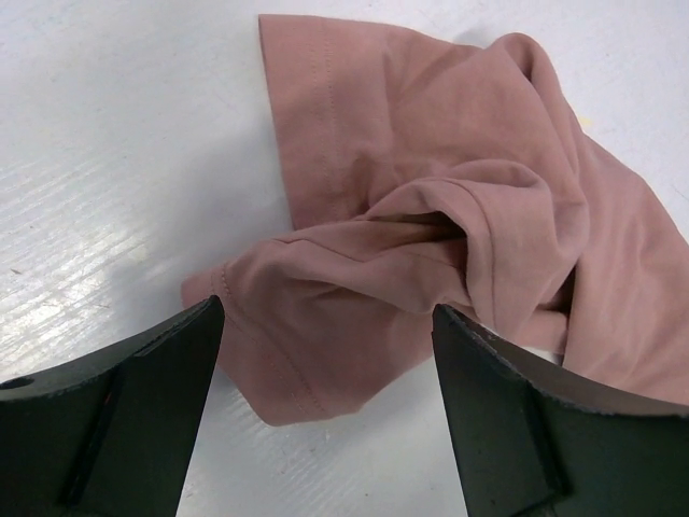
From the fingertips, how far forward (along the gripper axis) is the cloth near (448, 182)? Still 3.2 centimeters.
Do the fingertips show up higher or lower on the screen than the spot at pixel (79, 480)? The fingertips are higher in the photo.
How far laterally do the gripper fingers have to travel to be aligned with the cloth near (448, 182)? It comes to 4.2 centimeters to the right.
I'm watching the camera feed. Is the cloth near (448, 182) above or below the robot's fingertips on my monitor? The cloth near (448, 182) appears above the robot's fingertips in the photo.
